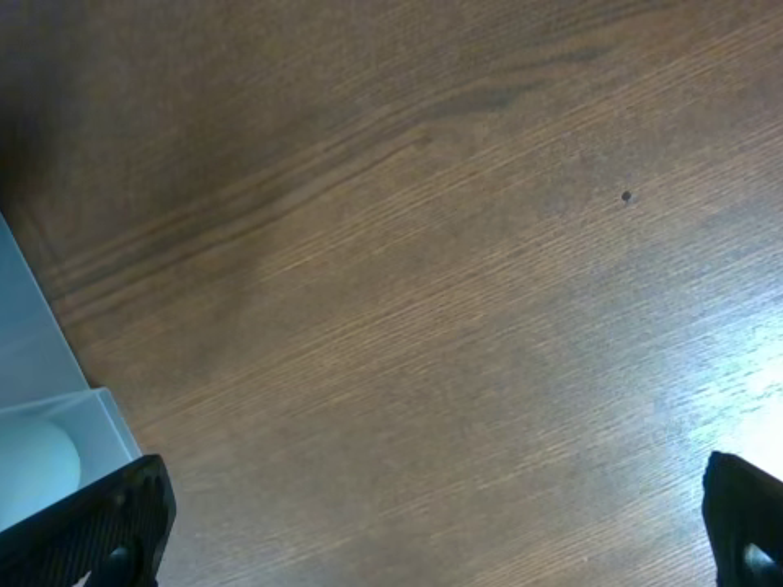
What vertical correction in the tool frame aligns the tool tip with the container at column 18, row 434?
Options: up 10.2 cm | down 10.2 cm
down 10.2 cm
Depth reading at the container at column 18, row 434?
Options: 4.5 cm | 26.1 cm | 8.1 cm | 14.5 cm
26.1 cm
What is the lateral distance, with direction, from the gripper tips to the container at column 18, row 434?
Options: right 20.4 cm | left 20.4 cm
left 20.4 cm
